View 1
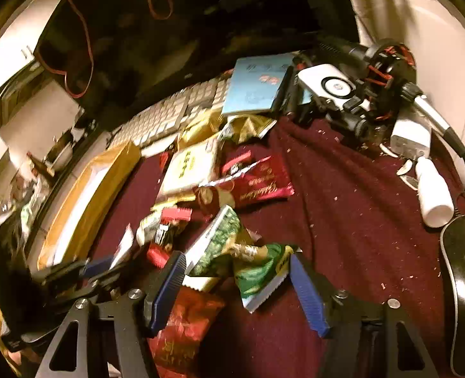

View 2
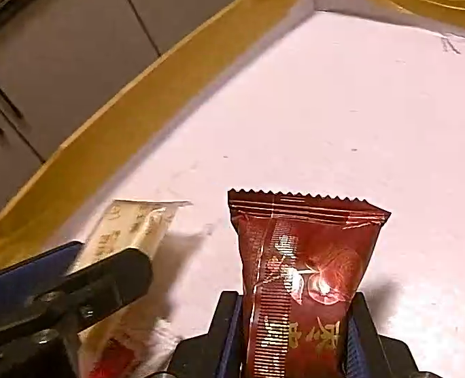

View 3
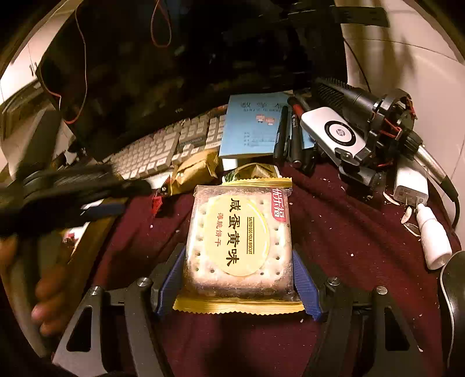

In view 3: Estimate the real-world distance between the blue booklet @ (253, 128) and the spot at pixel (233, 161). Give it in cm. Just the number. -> 6.2
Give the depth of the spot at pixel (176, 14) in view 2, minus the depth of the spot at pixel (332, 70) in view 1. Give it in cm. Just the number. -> 78.5
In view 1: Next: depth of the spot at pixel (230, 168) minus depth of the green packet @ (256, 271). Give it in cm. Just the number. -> 8.8
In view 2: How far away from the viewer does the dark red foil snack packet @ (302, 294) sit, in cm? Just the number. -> 11.0
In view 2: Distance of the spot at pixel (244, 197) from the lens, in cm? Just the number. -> 13.1
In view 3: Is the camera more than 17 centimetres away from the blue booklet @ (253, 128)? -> yes
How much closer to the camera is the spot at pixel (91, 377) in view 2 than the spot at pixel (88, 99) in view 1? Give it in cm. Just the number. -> 27.1
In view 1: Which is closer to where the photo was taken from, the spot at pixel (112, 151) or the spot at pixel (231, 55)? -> spot at pixel (231, 55)
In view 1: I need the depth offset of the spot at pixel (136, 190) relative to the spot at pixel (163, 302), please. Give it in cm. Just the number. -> 21.5
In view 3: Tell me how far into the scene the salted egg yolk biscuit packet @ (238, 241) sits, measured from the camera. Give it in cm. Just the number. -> 11.0
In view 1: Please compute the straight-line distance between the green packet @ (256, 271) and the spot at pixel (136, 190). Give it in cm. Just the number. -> 25.0
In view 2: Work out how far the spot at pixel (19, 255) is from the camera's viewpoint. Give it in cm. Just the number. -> 20.0
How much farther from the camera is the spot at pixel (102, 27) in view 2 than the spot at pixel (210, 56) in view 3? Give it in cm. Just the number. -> 62.7
